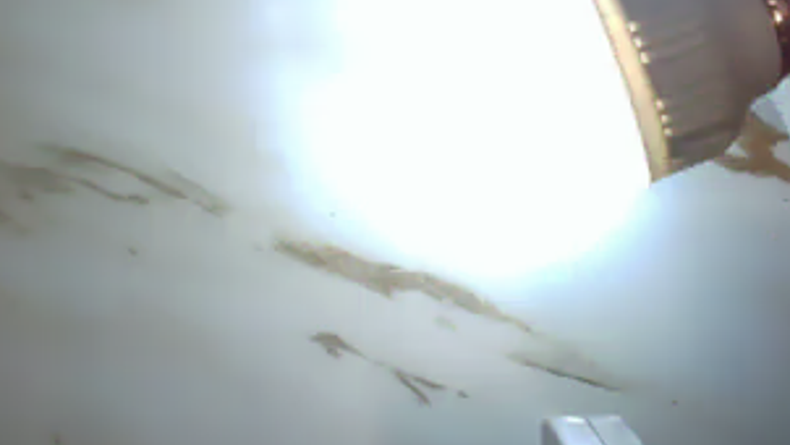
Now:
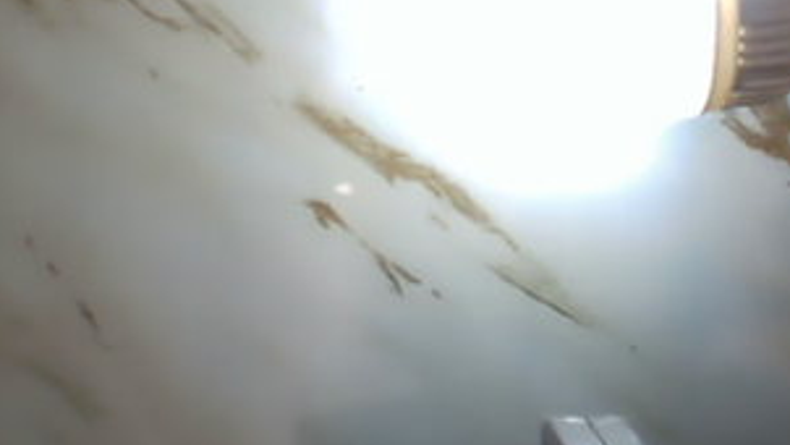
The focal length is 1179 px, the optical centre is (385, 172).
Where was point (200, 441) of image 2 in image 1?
out of view
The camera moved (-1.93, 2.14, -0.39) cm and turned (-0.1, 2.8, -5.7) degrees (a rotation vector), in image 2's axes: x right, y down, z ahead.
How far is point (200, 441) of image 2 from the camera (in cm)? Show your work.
Same point in image 1: out of view, so can't triangulate
Depth by eye: about 35.1 cm
